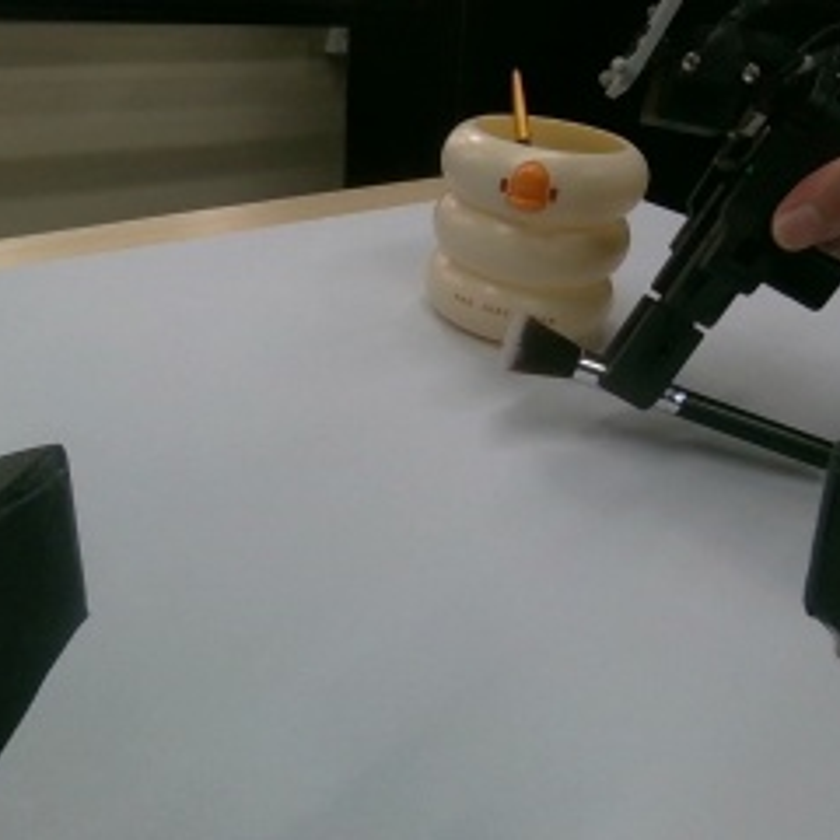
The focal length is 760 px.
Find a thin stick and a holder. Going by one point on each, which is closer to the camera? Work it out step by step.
Thin stick: pixel (519, 106), depth: about 40.0 cm
Holder: pixel (540, 225), depth: about 35.4 cm
Compare the depths: 35.4 < 40.0
Answer: holder
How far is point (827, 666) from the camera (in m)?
0.231
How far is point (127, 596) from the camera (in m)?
0.227
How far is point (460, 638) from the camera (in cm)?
22.7
